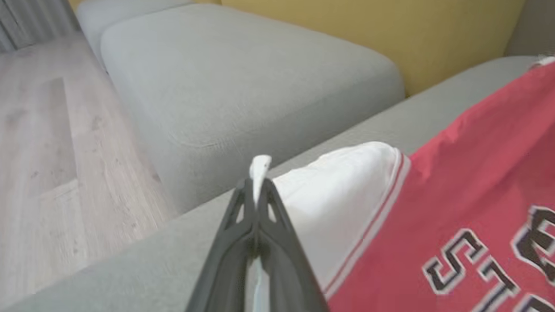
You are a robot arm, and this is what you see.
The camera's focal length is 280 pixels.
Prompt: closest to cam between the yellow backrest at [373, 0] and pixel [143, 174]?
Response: the yellow backrest at [373, 0]

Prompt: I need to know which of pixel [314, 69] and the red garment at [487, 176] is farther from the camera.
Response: pixel [314, 69]

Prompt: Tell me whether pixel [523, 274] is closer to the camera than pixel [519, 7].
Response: yes

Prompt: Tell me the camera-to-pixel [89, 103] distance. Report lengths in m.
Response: 1.35 meters

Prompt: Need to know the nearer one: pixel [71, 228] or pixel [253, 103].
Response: pixel [253, 103]

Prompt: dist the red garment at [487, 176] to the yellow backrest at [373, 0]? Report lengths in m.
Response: 0.61 meters

